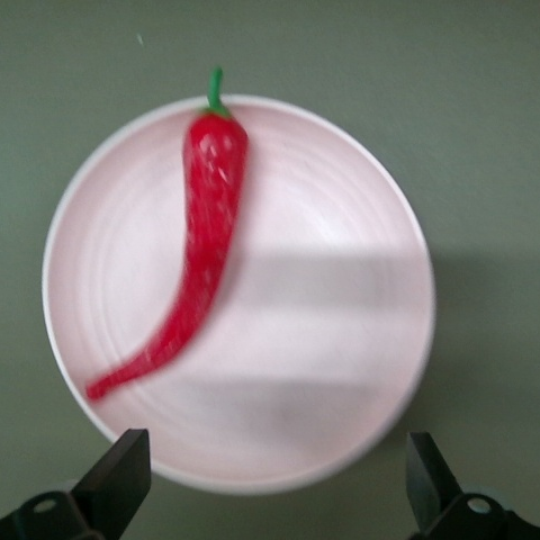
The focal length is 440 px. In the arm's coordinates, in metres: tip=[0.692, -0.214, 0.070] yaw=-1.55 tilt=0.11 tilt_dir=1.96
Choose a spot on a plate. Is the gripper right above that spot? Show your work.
Plate: pixel (305, 362)
Where the gripper would land: (301, 376)
Error right in the picture ≈ 0.002 m
Error up in the picture ≈ 0.007 m
Picture right, in the arm's axes = (cos(yaw), sin(yaw)) = (cos(-1.55), sin(-1.55)) = (0.021, -1.000)
Picture up, in the arm's axes = (-sin(yaw), cos(yaw)) = (1.000, 0.021)
Move = error right · picture right + error up · picture up = 0.002 · (0.021, -1.000) + 0.007 · (1.000, 0.021) = (0.007, -0.002) m
Goal = tip + move = (0.692, -0.214) + (0.007, -0.002) = (0.699, -0.216) m
Distance to move = √(0.007² + (-0.002)²) = 0.007 m
Lined up (within 0.02 m)? 0.007 < 0.02, so yes
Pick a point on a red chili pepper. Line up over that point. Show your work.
Red chili pepper: pixel (215, 141)
Where the gripper would land: (301, 376)
Error right in the picture ≈ -0.036 m
Error up in the picture ≈ 0.119 m
Picture right, in the arm's axes = (cos(yaw), sin(yaw)) = (cos(-1.55), sin(-1.55)) = (0.021, -1.000)
Picture up, in the arm's axes = (-sin(yaw), cos(yaw)) = (1.000, 0.021)
Move = error right · picture right + error up · picture up = -0.036 · (0.021, -1.000) + 0.119 · (1.000, 0.021) = (0.118, 0.038) m
Goal = tip + move = (0.692, -0.214) + (0.118, 0.038) = (0.810, -0.176) m
Distance to move = √(0.118² + 0.038²) = 0.124 m
Lined up to begin with (within 0.02 m)? 0.124 ≥ 0.02, so no
